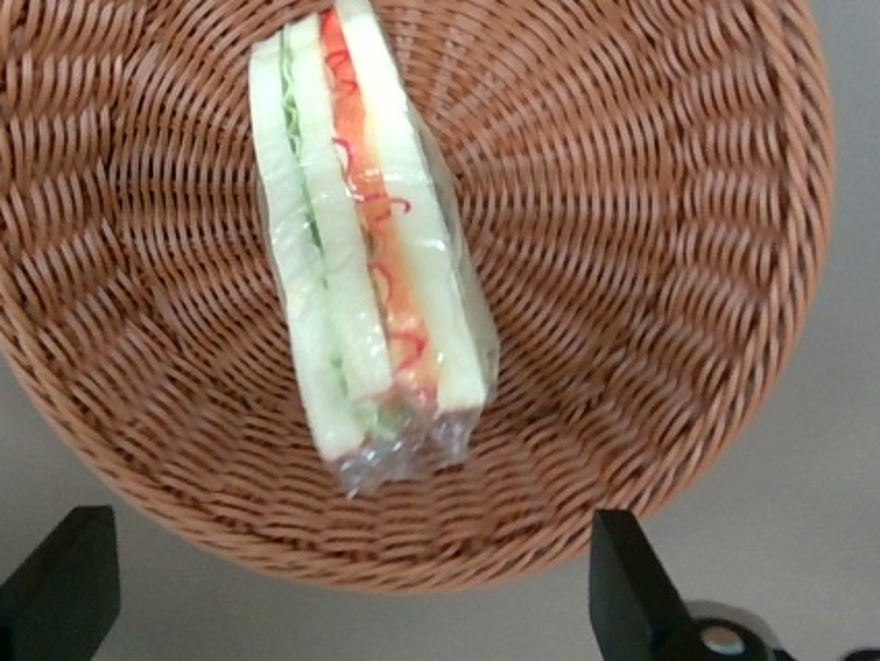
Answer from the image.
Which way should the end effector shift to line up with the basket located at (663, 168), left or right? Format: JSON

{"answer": "right"}

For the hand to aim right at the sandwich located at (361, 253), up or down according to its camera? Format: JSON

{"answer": "up"}

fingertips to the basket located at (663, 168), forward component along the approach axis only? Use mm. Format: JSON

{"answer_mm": 150}

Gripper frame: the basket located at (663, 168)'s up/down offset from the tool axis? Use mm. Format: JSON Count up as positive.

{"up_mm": 64}

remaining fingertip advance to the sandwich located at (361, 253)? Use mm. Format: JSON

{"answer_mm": 67}

